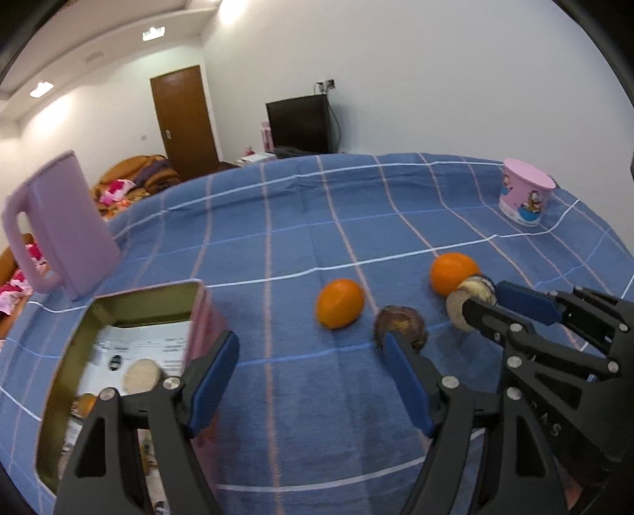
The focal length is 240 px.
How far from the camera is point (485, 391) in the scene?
11.9 centimetres

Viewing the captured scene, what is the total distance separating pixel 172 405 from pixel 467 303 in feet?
0.52

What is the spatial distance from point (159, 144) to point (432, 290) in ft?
14.25

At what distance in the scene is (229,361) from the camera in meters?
0.10

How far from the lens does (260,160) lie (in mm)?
1888

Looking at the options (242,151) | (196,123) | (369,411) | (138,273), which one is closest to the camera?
(369,411)

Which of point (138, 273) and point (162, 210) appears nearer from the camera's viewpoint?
point (138, 273)

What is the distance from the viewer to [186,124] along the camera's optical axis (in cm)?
314.3

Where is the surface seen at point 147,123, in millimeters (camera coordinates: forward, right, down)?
(2695, -2602, -2368)

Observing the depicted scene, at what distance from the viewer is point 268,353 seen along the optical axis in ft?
0.56

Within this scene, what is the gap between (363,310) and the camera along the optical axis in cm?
19.3

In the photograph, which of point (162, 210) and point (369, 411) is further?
point (162, 210)

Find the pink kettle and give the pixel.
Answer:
[63,221]

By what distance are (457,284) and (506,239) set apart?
16.8 centimetres

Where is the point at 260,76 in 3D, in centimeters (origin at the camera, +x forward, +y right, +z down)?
(180.1, -49.8, -194.0)

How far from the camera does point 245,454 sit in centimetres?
11.1

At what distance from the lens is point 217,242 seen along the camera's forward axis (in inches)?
11.94

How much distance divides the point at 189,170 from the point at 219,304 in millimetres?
4312
